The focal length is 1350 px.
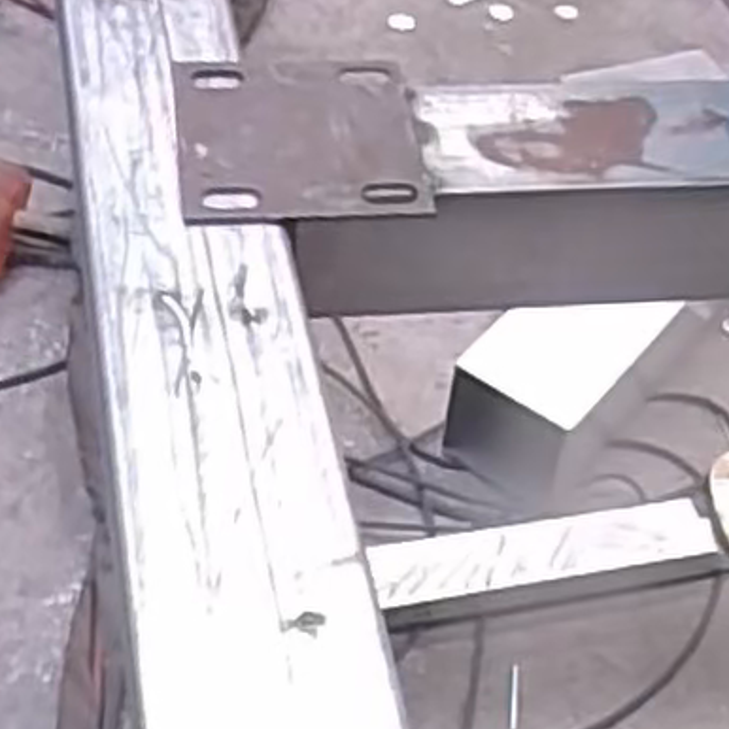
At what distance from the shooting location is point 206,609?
1.439 feet

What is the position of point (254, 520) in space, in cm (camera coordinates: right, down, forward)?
(-3.8, 5.4, 46.7)

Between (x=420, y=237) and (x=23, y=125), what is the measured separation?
0.809 metres

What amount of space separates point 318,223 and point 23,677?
478 mm

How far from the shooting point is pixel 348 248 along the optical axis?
24.38 inches

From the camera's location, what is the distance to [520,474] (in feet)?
3.528

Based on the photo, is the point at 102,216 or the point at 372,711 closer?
the point at 372,711

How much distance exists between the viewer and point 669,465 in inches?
43.63

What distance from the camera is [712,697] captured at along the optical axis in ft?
3.162

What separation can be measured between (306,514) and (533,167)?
0.226 meters

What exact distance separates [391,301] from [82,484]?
1.518 ft

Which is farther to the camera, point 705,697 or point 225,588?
point 705,697

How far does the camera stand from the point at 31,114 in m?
1.332

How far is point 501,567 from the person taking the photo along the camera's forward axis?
0.976m

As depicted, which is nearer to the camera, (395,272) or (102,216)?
(102,216)

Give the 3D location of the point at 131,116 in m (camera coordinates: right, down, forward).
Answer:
(-0.106, -0.113, 0.610)

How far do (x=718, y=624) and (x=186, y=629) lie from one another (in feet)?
2.180

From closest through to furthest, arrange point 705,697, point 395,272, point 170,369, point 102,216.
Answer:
point 170,369 → point 102,216 → point 395,272 → point 705,697

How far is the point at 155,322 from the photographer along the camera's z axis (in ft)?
1.727

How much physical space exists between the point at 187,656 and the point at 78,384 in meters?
0.688

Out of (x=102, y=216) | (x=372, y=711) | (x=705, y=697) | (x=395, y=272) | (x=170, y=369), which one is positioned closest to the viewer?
(x=372, y=711)

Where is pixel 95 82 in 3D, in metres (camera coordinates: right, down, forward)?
(-0.125, -0.132, 0.629)

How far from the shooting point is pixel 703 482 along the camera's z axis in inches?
43.39
